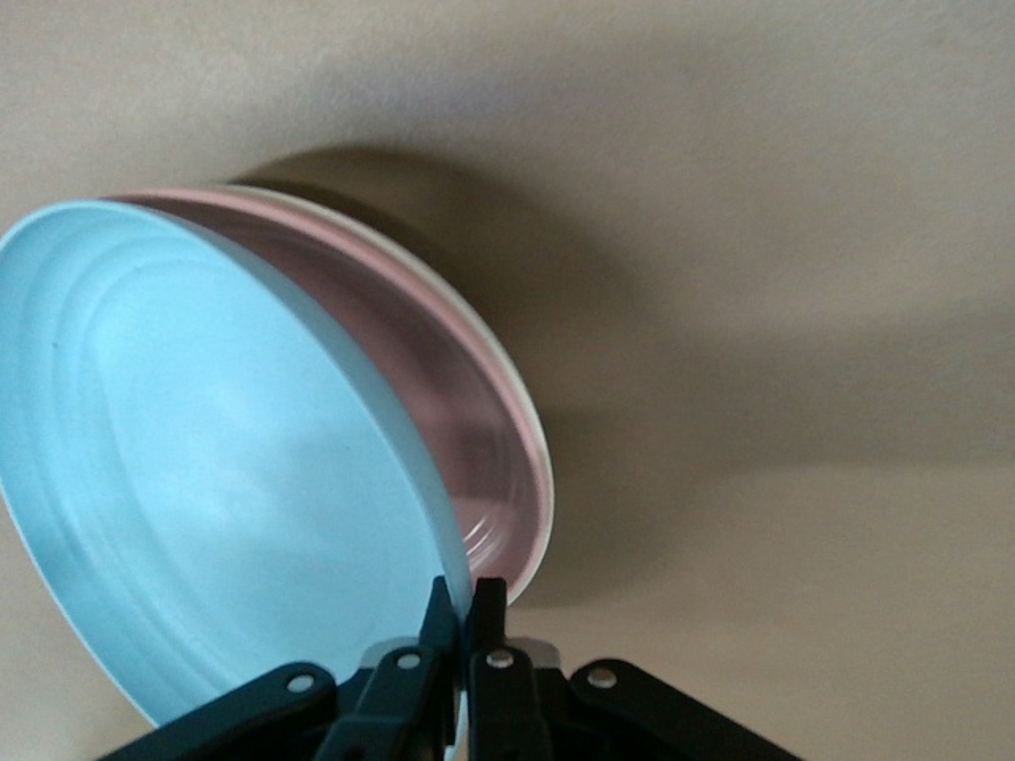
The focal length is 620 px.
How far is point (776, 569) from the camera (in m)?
0.225
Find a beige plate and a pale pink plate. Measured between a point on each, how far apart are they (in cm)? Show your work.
Beige plate: pixel (547, 504), depth ≈ 18.8 cm
Pale pink plate: pixel (478, 413), depth ≈ 19.3 cm
Gap in the image plane ≈ 3.5 cm
Depth gap = 19.3 − 18.8 = 0.5 cm
Distance = √(gap in the image plane² + depth gap²) = √(3.5² + 0.5²) = 3.5 cm
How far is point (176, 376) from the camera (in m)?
0.170
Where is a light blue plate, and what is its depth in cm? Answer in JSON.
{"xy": [206, 476], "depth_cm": 18.5}
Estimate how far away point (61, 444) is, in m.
0.187
